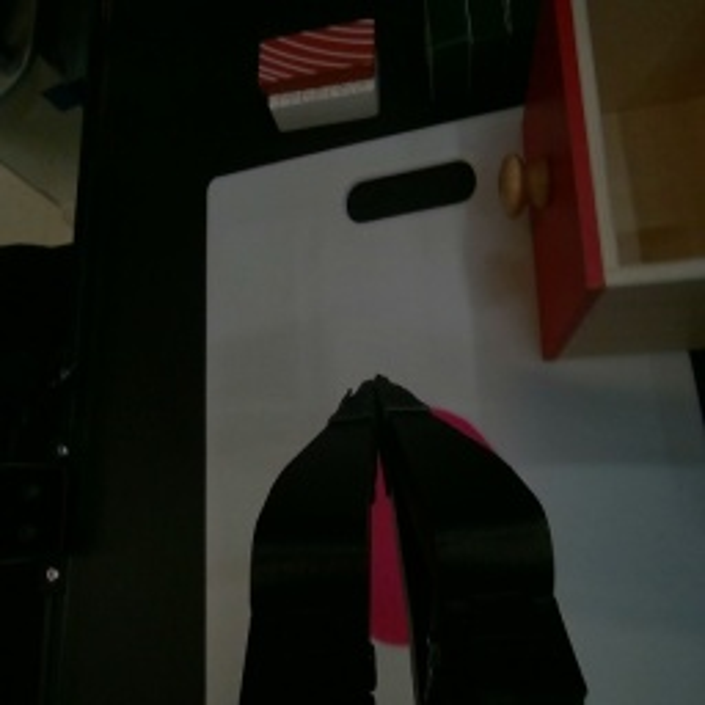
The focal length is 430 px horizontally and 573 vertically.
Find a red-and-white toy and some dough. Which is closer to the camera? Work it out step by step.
Red-and-white toy: at (318, 50), depth ≈ 25.5 cm
Dough: at (389, 585), depth ≈ 21.8 cm
Depths: 21.8 < 25.5
Closer to the camera: dough
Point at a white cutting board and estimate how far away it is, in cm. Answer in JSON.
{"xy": [304, 304], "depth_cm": 25.9}
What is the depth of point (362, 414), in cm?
11.3
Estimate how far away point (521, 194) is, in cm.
19.2
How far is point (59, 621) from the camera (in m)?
0.25
